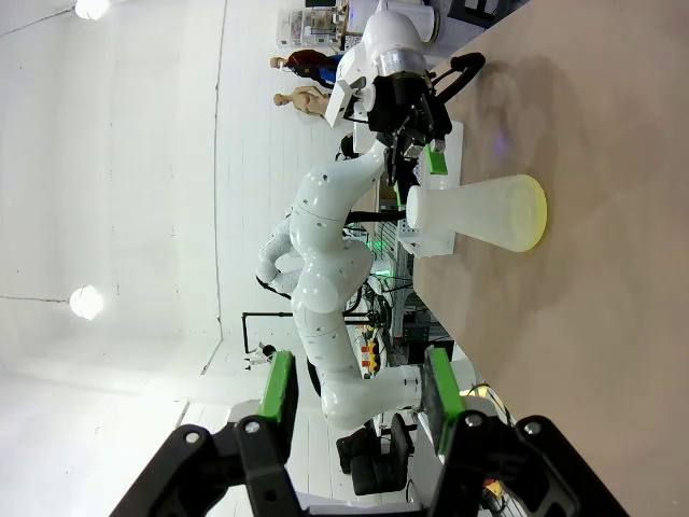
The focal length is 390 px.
Input: Depth estimate for the spot at column 165, row 265, please. Answer in metres.
Output: 3.96
Input: depth of the spot at column 279, row 114
Answer in metres.
Output: 3.84
Input: Camera distance of the spot at column 160, row 89 in metres?
Output: 3.51
Input: Please report the distance between the lens and the spot at column 244, row 260. Answer in metres.
Output: 4.15
Input: Quick one: depth of the spot at column 206, row 32 in metres?
Output: 3.46
Input: Does the spot at column 226, row 176 fall at a range of less than 8 m from the camera?
Output: Yes
Input: Camera distance of the spot at column 235, row 298 in metres?
Output: 4.19
